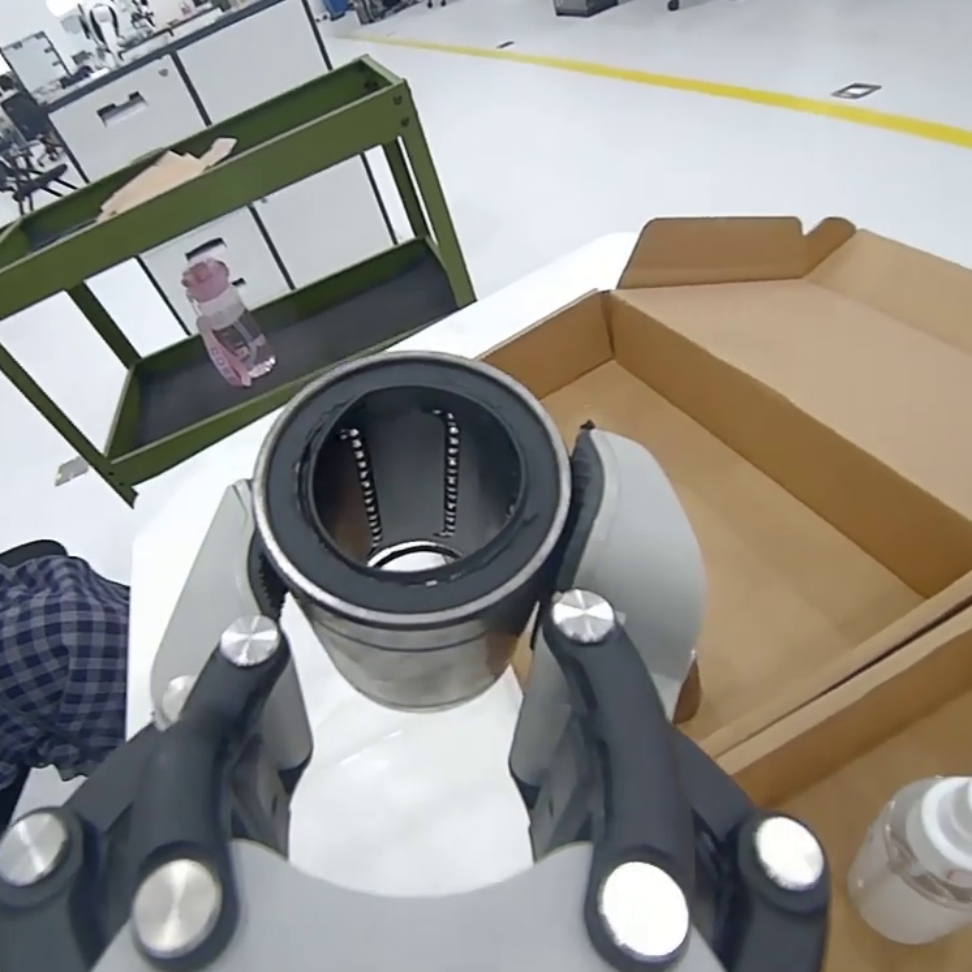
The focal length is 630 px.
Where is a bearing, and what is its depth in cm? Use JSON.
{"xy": [398, 656], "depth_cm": 10.5}
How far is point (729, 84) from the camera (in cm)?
244.0
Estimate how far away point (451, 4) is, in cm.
554.8
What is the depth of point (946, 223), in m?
1.404
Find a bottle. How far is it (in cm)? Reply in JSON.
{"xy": [933, 864], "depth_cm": 16.5}
